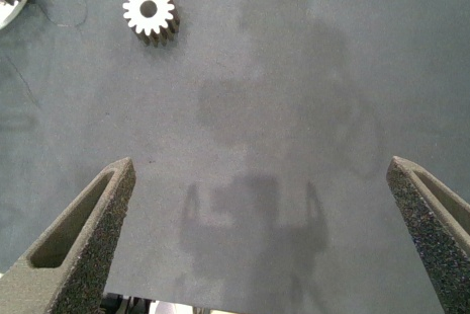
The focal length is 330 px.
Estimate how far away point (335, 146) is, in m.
0.29
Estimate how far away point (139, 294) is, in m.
0.30
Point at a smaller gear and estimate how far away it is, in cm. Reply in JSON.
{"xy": [151, 15], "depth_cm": 28.0}
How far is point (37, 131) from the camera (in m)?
0.30
